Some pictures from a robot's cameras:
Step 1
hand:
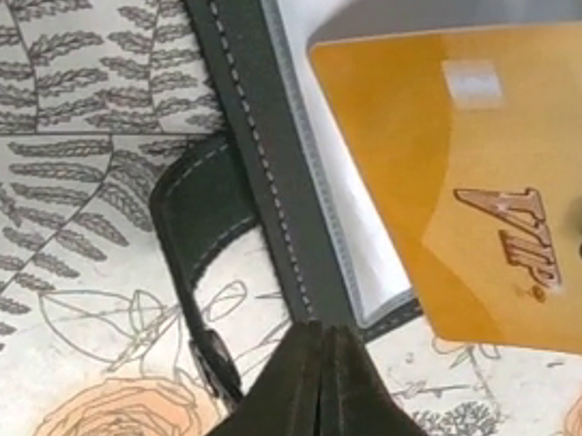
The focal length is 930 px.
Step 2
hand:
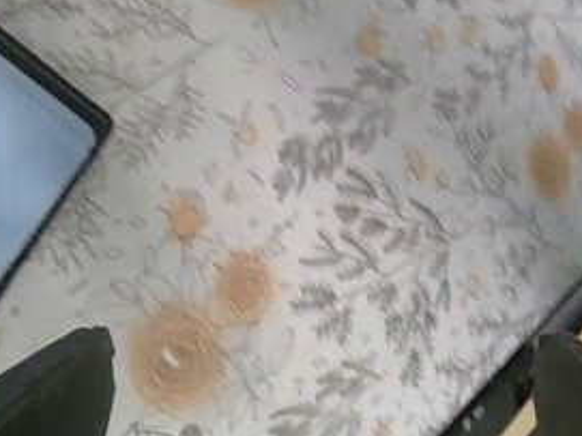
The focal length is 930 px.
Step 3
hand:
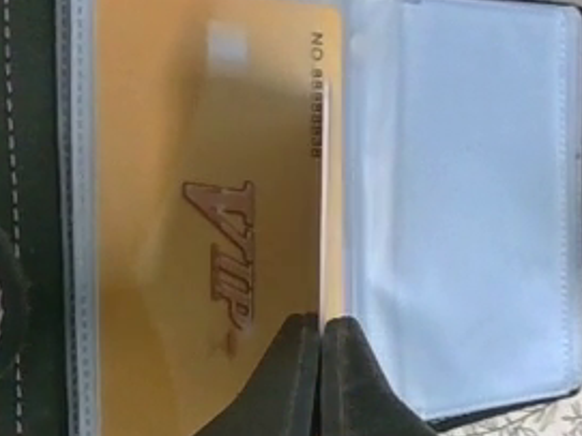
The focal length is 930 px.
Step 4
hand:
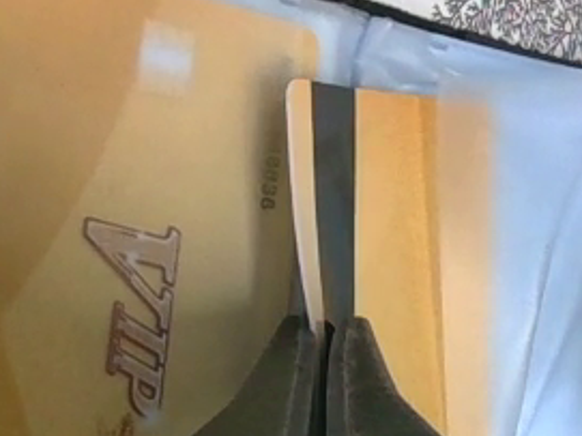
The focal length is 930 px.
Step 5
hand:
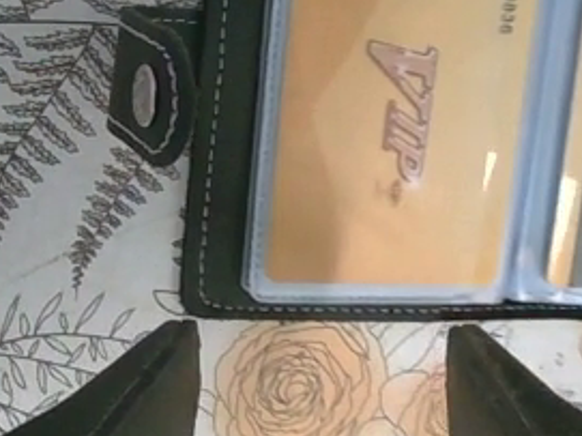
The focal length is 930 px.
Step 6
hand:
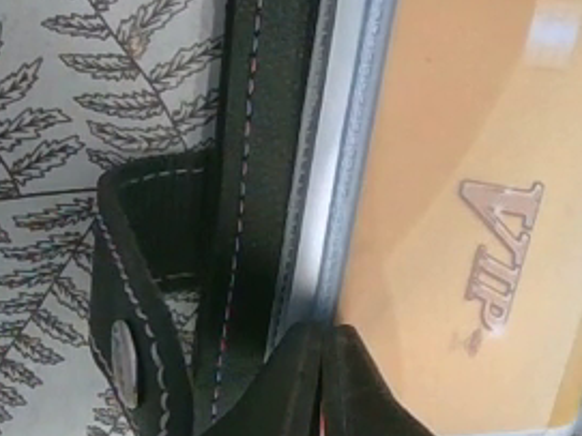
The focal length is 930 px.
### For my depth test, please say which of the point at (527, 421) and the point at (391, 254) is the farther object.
point at (527, 421)

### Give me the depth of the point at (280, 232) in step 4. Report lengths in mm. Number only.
149

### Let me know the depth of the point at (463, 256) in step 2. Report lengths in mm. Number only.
459

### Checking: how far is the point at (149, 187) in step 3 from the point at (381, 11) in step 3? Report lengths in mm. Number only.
67

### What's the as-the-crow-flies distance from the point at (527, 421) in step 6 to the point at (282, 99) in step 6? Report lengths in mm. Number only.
81

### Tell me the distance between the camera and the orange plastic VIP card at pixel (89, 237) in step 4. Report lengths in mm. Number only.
133

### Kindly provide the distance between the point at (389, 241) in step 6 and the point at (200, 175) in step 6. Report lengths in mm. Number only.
31

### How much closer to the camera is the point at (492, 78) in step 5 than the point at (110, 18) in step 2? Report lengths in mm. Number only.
160

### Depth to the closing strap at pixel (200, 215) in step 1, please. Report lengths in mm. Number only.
163

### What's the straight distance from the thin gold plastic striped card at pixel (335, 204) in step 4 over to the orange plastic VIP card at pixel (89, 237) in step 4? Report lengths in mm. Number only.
40

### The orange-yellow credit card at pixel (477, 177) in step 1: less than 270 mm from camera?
Yes

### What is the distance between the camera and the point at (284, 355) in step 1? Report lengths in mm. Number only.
127

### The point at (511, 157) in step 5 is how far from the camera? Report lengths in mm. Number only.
199

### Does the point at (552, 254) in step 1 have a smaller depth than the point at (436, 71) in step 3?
Yes

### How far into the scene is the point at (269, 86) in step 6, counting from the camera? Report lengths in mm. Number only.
129

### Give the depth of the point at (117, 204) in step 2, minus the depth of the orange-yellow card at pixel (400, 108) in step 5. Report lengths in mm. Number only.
156

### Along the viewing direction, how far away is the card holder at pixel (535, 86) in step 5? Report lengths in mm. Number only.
197

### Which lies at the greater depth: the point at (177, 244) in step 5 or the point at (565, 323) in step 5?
point at (565, 323) in step 5

